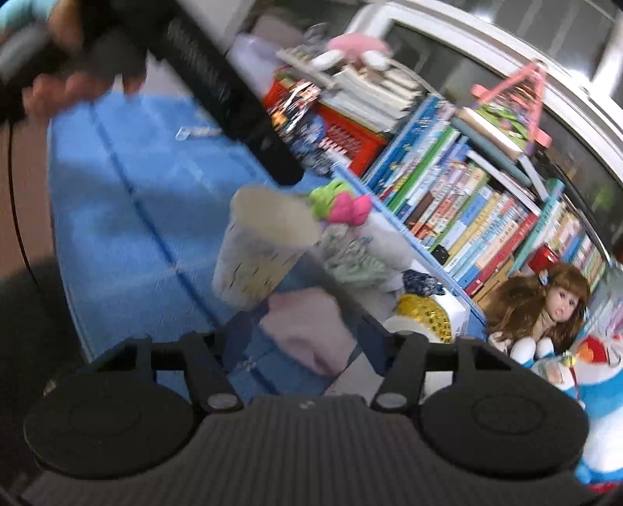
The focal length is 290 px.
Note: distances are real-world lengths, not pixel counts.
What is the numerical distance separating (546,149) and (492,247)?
28.1cm

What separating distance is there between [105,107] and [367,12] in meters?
0.82

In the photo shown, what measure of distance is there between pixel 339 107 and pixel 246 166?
0.962 ft

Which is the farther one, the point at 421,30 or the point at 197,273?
the point at 421,30

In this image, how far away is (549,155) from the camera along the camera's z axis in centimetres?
46.7

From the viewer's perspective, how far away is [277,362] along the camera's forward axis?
0.23 meters

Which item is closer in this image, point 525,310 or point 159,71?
point 525,310

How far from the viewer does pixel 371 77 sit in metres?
0.58

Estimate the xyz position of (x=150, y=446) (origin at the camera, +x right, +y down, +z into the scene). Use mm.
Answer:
(-29, 36, 38)

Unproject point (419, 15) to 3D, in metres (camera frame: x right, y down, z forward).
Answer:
(0.347, -0.728, 0.637)

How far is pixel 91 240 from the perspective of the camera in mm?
212

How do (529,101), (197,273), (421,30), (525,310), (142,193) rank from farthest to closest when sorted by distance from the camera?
(421,30), (529,101), (525,310), (142,193), (197,273)

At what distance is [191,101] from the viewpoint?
22.99 inches

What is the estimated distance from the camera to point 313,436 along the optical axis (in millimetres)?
46

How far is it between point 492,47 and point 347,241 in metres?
0.74

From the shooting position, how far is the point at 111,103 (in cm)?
40.9

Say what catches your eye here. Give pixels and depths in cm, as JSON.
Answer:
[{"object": "scrunchies", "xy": [339, 204], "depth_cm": 35.9}]

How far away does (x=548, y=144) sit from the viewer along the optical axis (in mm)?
468
